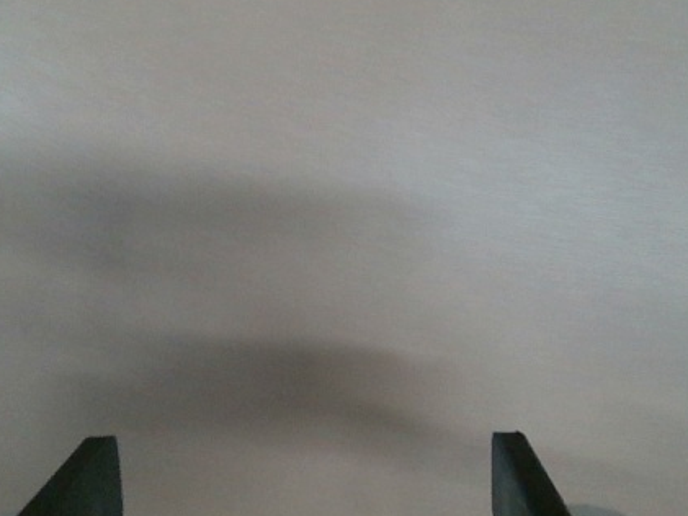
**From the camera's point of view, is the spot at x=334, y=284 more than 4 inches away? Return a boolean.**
true

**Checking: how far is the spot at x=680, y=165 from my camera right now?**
around 9.1 inches

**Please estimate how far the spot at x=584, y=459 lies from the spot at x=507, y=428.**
around 1.2 inches

